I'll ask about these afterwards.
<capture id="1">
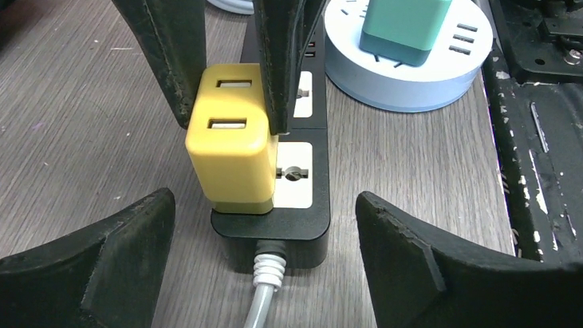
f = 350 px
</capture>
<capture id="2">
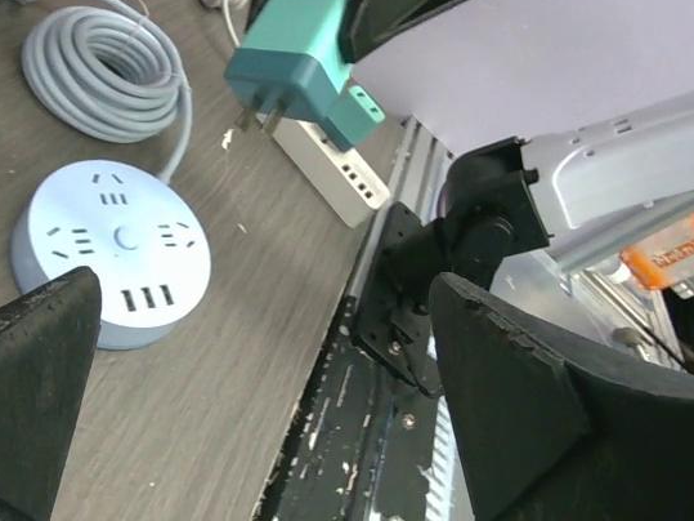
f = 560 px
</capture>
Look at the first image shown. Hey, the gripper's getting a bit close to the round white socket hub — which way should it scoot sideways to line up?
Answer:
right
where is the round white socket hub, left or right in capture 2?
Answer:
left
